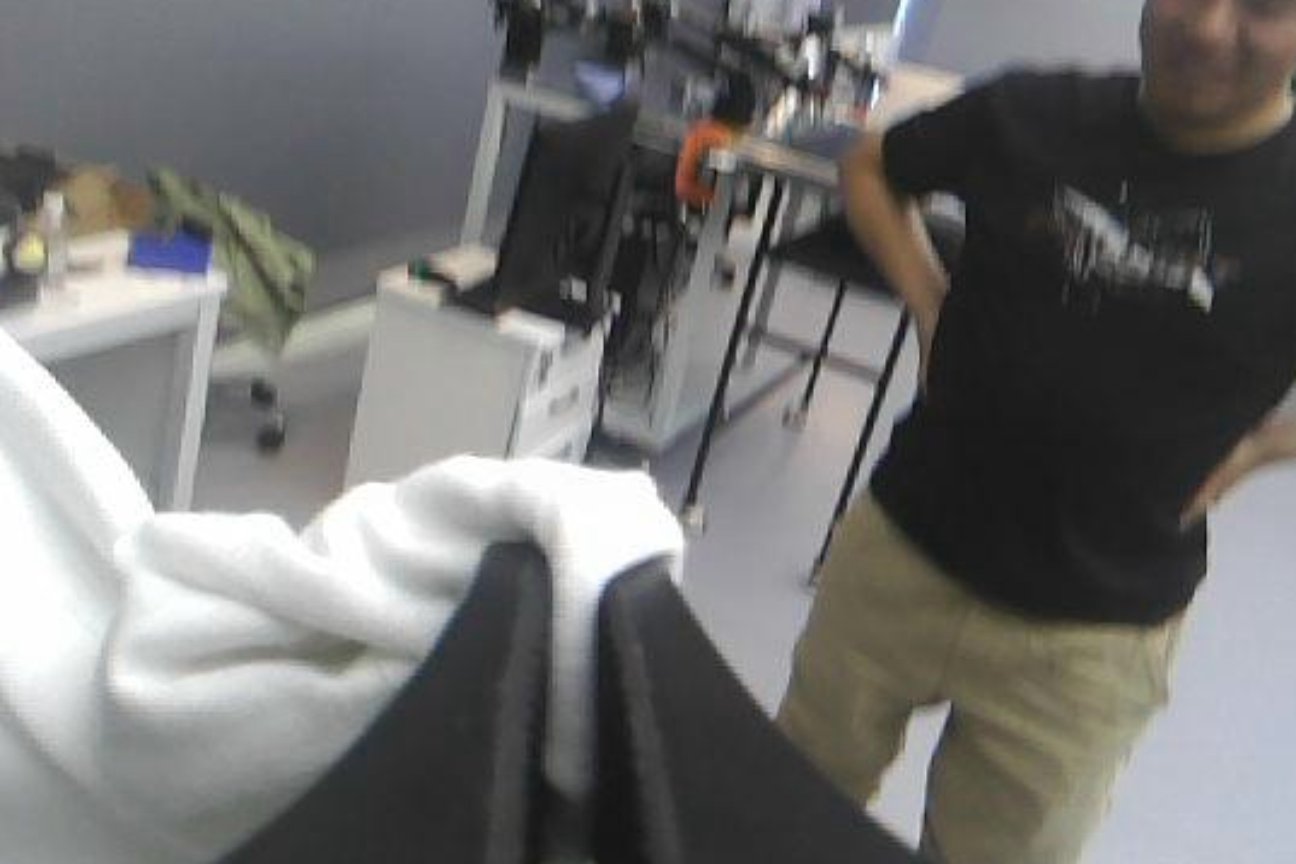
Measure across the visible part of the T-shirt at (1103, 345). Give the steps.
True size ≈ 50.4 cm
Endpoints: (1094, 618), (1113, 76)
Size in the image = √((1113 − 1094)² + (618 − 76)²) = 542 px
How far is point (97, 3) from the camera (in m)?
2.73
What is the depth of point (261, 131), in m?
3.33
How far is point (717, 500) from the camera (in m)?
3.27
